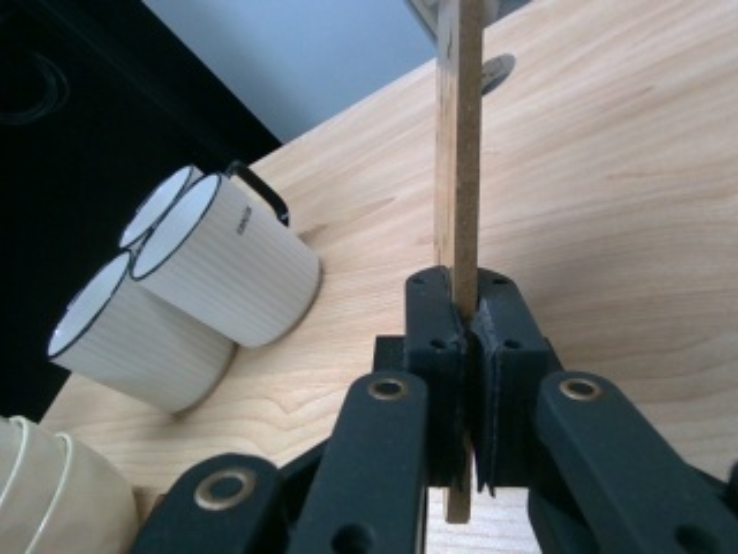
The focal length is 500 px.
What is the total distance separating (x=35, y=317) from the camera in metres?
1.379

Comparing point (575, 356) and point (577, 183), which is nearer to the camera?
point (575, 356)

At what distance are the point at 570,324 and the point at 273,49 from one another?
5.598 ft

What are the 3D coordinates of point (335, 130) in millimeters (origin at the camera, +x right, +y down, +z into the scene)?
(-33, -152, 524)

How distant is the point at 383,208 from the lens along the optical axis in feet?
1.183

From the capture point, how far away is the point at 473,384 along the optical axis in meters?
0.087

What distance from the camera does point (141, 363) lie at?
34.1 centimetres

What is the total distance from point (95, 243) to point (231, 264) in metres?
1.417

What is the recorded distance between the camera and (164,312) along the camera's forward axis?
1.132ft

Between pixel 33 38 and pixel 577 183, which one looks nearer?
pixel 577 183

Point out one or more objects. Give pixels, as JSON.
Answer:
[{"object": "trivet", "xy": [455, 160]}]

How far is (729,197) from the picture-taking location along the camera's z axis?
0.184 m

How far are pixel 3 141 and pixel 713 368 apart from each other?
1690 millimetres

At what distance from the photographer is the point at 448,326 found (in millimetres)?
87

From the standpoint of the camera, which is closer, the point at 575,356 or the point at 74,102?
the point at 575,356

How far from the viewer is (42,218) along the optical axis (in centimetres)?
143.7

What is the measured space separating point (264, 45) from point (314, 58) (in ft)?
0.561

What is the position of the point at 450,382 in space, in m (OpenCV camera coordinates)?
(0.013, 0.017, 0.080)
